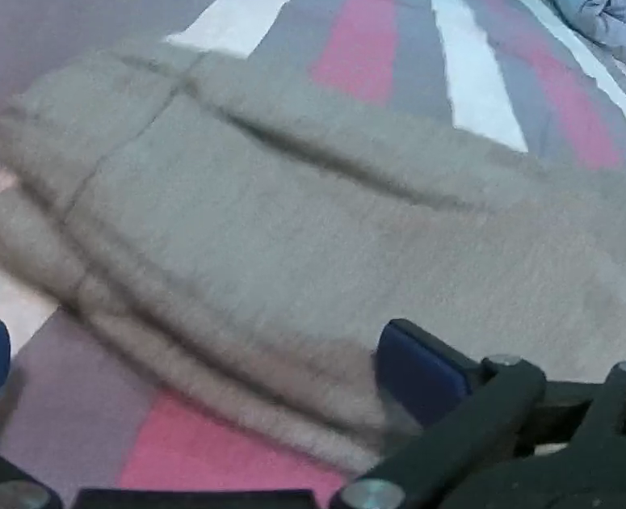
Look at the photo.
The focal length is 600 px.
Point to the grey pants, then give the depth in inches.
[293, 216], 8.9 inches
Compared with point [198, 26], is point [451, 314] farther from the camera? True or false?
false
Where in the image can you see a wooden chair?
not found
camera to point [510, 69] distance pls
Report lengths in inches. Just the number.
21.4
